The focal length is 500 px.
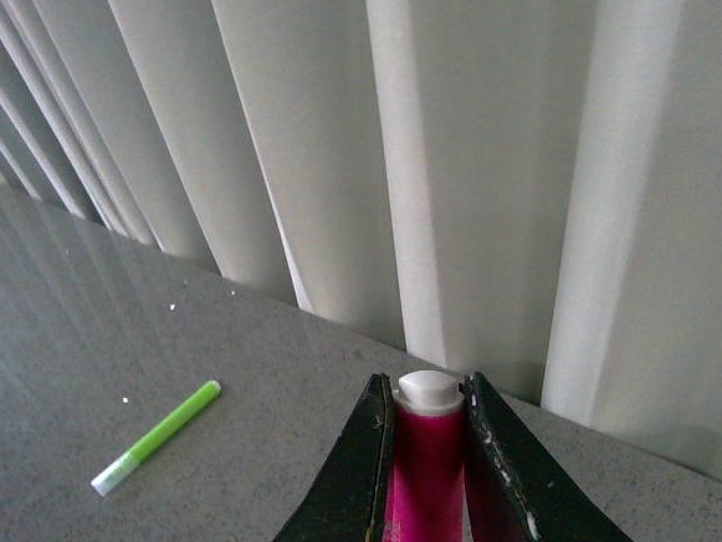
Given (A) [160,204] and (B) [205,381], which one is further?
(A) [160,204]

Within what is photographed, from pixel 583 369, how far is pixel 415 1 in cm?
28.0

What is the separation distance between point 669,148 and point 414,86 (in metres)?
0.146

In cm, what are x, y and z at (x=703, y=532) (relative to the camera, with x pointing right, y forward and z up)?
(23.4, 32.6, -17.9)

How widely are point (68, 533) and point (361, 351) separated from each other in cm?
29.0

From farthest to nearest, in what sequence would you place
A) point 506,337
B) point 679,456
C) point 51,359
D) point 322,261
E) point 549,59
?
1. point 51,359
2. point 322,261
3. point 506,337
4. point 679,456
5. point 549,59

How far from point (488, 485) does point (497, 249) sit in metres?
0.351

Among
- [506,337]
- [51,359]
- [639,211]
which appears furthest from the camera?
[51,359]

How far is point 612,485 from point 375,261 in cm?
28.2

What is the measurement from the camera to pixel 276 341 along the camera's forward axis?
53.5 cm

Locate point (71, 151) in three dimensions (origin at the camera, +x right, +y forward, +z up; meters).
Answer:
(-0.405, 0.700, 0.168)

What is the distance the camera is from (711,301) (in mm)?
305

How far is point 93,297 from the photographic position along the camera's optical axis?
0.653m

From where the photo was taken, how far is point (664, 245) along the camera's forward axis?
0.914 ft

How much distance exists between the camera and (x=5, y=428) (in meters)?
0.494

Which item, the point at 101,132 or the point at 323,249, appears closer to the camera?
the point at 323,249

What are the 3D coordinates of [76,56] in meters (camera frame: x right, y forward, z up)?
(-0.309, 0.544, 0.233)

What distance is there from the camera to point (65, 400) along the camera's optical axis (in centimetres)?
51.0

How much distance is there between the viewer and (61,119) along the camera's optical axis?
67.7 centimetres

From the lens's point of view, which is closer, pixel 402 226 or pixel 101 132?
pixel 402 226

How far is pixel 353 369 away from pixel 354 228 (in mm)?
140

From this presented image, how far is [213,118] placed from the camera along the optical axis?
493 mm

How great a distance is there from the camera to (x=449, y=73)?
1.006 ft
